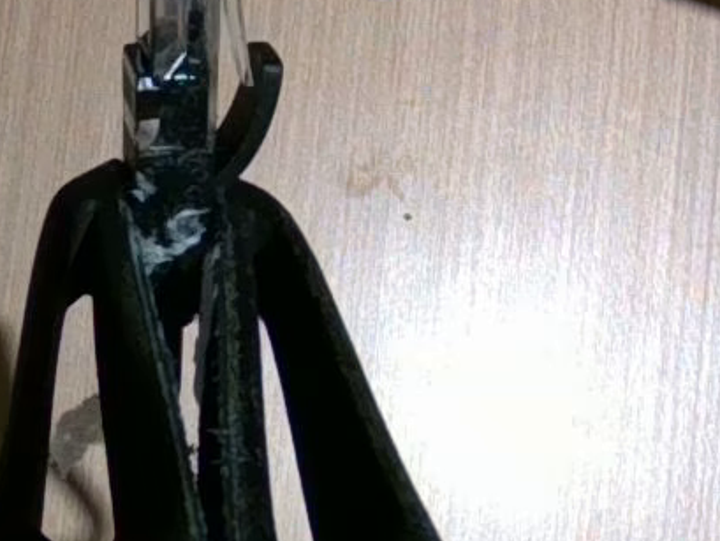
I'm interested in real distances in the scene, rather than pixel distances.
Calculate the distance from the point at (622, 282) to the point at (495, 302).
0.042 meters
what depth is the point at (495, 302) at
0.409 meters
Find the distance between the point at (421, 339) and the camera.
0.405 meters
